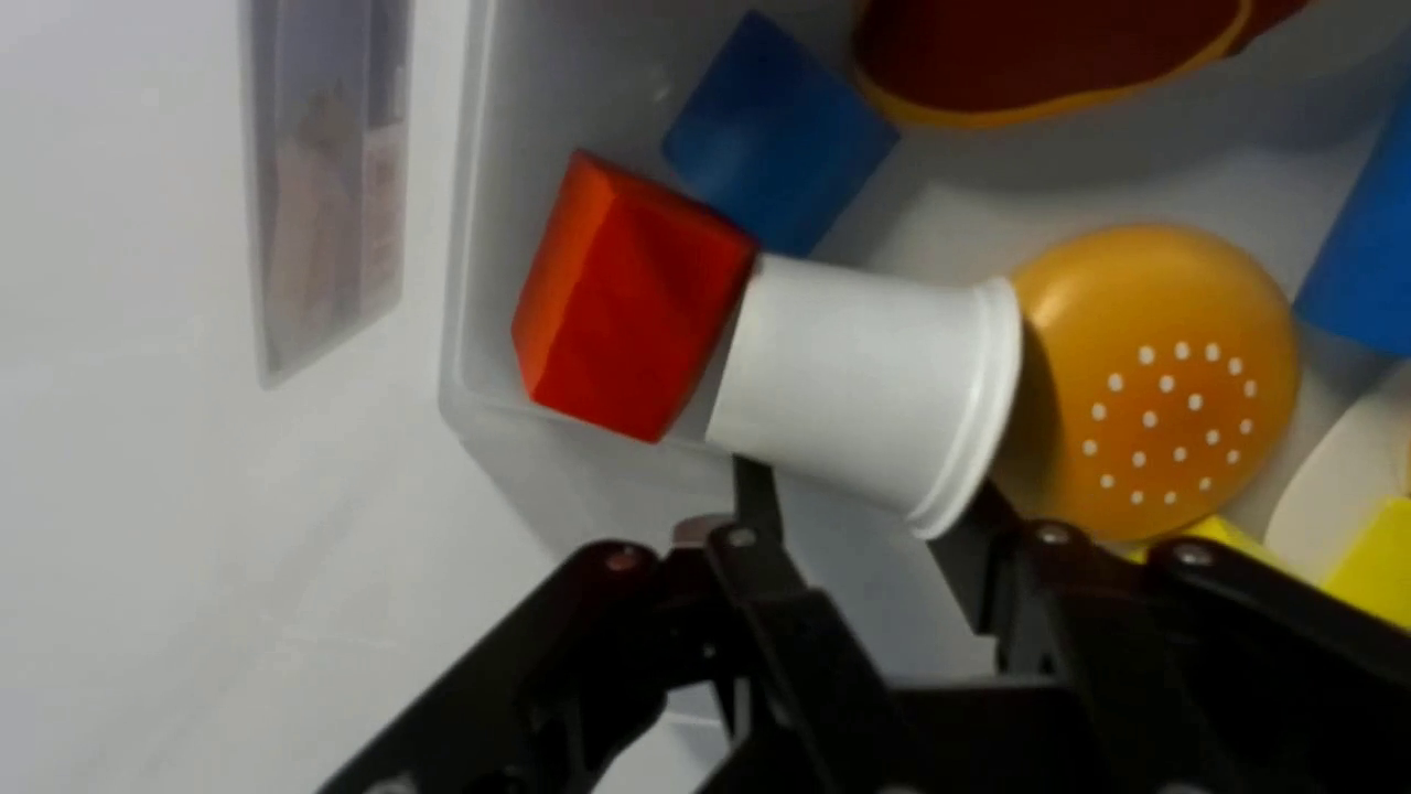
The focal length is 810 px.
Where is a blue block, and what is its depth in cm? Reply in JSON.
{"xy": [776, 145], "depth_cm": 13.8}
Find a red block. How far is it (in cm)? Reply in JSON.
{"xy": [639, 274], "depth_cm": 12.9}
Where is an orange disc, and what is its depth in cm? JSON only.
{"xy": [1159, 382], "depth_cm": 15.6}
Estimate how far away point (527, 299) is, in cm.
15.5
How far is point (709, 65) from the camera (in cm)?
14.9
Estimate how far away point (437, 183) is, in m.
0.158
